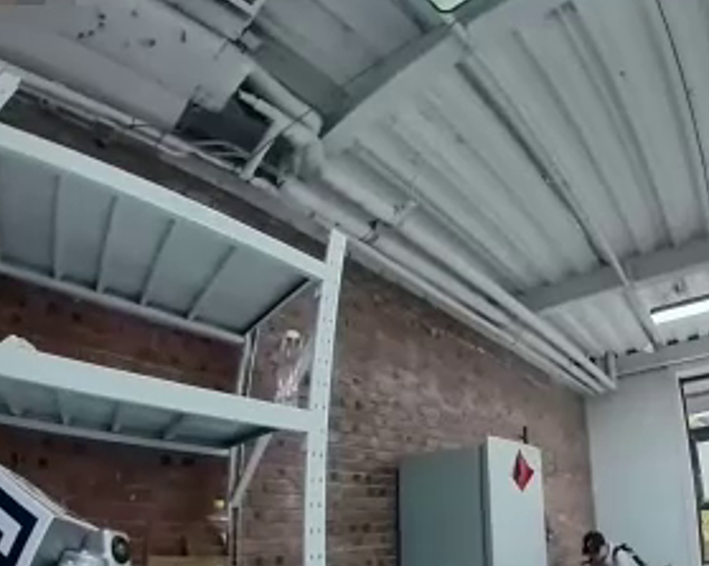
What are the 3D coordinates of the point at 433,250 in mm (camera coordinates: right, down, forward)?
(379, -172, 1978)

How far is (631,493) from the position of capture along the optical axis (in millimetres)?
2804

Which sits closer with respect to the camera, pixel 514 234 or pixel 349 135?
pixel 349 135

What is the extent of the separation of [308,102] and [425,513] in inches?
74.81

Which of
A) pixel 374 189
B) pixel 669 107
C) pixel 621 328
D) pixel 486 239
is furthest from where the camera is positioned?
pixel 621 328

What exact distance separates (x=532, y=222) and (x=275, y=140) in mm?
1467

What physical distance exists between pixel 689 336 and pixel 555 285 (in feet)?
6.318

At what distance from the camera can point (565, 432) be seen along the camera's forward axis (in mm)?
3113

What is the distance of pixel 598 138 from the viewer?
1.690 metres

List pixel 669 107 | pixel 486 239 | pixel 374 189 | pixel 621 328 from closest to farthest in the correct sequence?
pixel 669 107 < pixel 374 189 < pixel 486 239 < pixel 621 328

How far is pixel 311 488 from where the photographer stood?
0.825 m

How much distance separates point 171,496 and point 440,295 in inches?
65.43

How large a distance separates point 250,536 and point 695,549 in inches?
154.84

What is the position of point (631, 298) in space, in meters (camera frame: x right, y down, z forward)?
(2.114, -0.018, 2.560)

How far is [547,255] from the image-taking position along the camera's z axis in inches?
96.82

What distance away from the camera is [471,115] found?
1.785 meters

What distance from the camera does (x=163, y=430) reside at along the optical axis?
3.691ft

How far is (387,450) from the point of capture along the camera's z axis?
1810 millimetres

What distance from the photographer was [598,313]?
2937mm

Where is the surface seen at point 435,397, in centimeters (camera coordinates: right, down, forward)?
(45.0, 65.2, 216.9)

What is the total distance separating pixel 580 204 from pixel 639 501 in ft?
10.521

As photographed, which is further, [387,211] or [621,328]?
[621,328]
